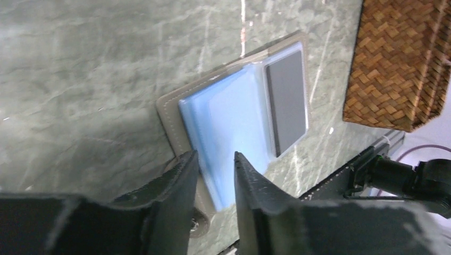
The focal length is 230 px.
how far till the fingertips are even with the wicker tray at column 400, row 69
14.4 cm
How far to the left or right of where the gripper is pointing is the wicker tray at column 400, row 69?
Right 21.0 cm
